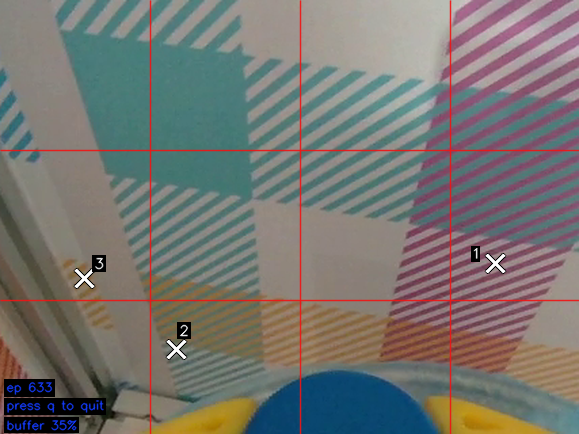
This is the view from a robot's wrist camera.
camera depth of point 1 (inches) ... 11
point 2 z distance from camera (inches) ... 17
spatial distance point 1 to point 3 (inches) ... 11
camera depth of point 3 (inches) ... 16
